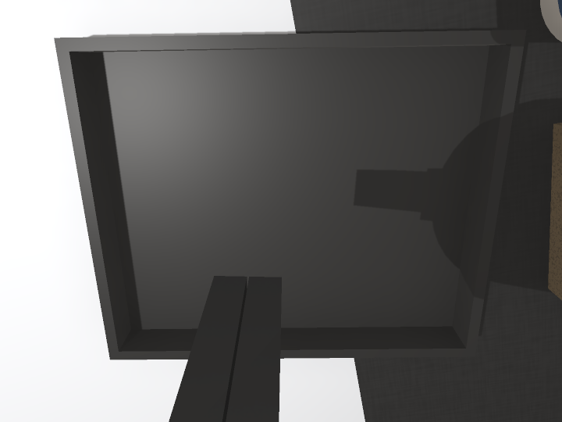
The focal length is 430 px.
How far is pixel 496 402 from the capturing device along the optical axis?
0.300 metres

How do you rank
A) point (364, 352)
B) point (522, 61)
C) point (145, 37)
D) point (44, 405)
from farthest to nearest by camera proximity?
1. point (44, 405)
2. point (364, 352)
3. point (522, 61)
4. point (145, 37)

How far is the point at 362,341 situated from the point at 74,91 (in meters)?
0.209

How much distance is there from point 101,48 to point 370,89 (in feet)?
0.440

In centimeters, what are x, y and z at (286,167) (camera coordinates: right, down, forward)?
(0.3, -2.4, 24.4)

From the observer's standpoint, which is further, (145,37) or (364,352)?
(364,352)

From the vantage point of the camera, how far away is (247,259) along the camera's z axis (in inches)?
10.33

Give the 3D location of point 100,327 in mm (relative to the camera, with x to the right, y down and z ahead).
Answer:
(-118, 76, 283)

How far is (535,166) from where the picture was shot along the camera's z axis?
0.806 ft

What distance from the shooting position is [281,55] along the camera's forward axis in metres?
0.224

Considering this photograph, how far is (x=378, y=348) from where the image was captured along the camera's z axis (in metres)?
0.257

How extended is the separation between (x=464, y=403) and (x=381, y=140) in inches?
7.75

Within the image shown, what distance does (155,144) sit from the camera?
24.0 centimetres

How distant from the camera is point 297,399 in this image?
301 mm

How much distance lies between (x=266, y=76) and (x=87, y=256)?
0.153 m

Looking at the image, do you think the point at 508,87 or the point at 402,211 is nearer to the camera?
the point at 508,87

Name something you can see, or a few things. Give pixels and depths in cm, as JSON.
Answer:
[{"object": "tray", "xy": [294, 182], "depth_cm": 24.6}]

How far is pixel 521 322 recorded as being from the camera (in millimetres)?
279
